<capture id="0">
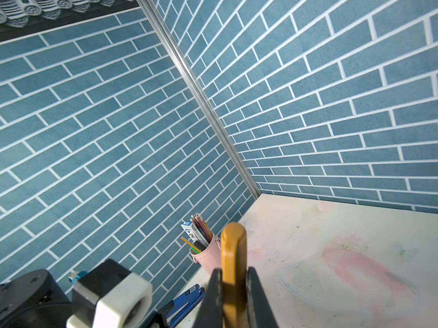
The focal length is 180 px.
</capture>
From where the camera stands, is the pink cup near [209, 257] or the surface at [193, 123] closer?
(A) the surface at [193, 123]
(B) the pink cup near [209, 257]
B

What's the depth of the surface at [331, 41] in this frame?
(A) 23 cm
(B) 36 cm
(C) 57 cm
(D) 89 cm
B

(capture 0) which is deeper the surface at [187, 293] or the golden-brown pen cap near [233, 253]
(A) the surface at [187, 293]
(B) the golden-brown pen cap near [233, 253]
A

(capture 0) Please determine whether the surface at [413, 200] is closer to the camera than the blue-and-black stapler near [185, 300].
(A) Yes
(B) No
A

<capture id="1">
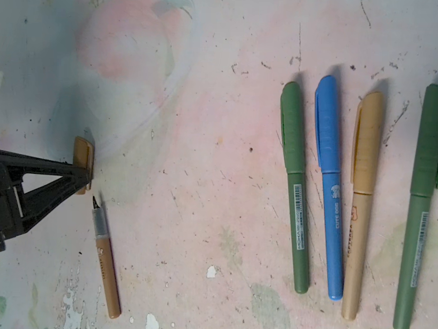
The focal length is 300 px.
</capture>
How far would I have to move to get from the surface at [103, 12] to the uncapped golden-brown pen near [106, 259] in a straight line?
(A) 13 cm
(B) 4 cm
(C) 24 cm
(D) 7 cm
C

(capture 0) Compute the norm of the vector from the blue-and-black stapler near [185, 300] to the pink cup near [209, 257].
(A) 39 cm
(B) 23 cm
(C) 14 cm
C

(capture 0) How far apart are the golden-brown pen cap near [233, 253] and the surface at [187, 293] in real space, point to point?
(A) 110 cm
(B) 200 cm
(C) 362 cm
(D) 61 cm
D

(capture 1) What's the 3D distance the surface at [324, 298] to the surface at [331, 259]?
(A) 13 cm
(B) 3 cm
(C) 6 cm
B

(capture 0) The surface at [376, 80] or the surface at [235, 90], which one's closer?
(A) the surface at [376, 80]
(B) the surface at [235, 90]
A

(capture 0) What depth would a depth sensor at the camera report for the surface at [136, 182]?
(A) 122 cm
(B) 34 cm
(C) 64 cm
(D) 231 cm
C

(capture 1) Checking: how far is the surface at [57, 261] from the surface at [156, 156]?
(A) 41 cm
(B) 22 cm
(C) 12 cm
B

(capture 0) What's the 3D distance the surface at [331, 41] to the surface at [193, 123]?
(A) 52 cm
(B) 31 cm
A

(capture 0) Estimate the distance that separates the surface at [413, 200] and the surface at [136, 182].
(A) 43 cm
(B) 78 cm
B

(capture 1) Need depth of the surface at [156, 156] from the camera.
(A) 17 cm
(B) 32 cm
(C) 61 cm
B

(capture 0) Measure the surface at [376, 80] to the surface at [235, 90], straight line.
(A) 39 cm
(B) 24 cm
A

